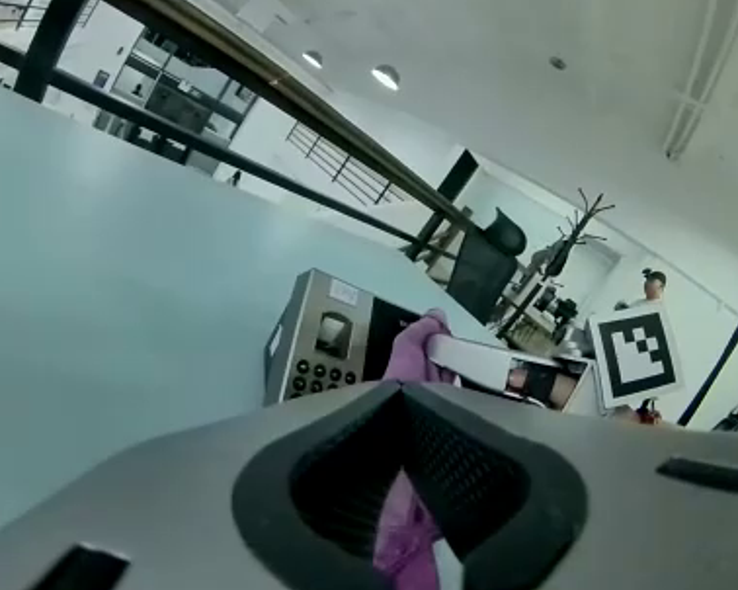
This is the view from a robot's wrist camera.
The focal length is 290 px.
Compute the depth of point (461, 122) in camera coordinates.
=> About 12.2ft.
Is it point (373, 40) or point (627, 139) that's closer to the camera?
=> Point (627, 139) is the nearer one.
Is point (647, 108) farther from the camera than point (469, 161)?
=> No
What's the camera depth reading for point (614, 94)?
=> Point (614, 94) sits about 6.8ft away.
